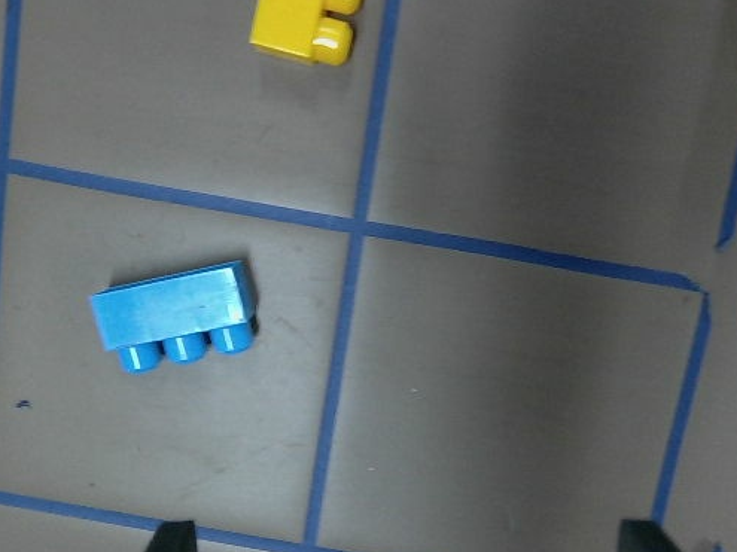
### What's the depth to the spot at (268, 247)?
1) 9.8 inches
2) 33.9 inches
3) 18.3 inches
3

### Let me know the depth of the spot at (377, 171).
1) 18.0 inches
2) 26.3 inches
1

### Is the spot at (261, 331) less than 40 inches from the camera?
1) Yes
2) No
1

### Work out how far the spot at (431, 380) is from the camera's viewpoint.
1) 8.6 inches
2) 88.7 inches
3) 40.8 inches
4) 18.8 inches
4

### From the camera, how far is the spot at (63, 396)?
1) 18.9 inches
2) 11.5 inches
1

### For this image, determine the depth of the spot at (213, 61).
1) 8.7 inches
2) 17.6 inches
2

